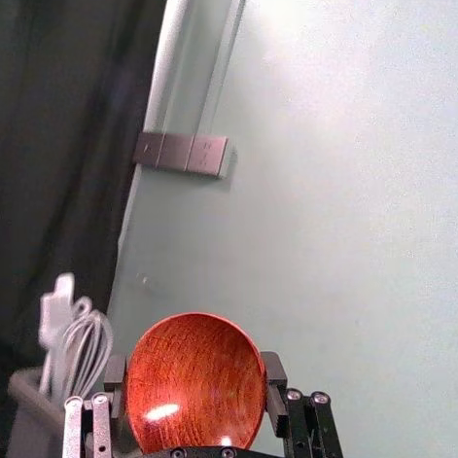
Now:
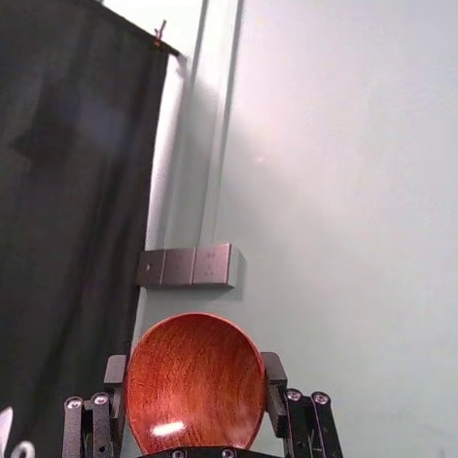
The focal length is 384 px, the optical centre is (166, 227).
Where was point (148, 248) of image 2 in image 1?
[147, 129]
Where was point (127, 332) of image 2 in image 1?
[121, 204]
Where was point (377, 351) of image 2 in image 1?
[332, 247]
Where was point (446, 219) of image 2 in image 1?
[420, 148]
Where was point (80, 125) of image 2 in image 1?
out of view
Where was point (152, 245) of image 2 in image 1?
[151, 126]
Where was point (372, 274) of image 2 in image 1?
[345, 185]
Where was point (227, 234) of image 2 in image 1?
[224, 127]
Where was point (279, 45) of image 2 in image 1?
out of view
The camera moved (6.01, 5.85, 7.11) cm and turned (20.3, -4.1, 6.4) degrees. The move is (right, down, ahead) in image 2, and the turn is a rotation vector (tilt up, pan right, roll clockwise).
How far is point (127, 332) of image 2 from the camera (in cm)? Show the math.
In image 1: (121, 204)
Lens distortion: small
Without the rotation = (121, 204) rotated by (-20.3, 4.1, -6.4) degrees = (153, 347)
Disparity in x = 153 − 127 = 26 px
Pixels from centre = 153 − 166 = -13 px
Depth = (focal length × move right − pixels from centre × move ahead) / disparity = (384 × 6.01 − (-13) × 7.11) / 26 = (2307.84 − (-92.43)) / 26 = 2400.27 / 26 = 92.3 cm
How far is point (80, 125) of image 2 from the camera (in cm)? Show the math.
In image 1: out of view, so can't triangulate
Depth by eye ≈ 95.6 cm
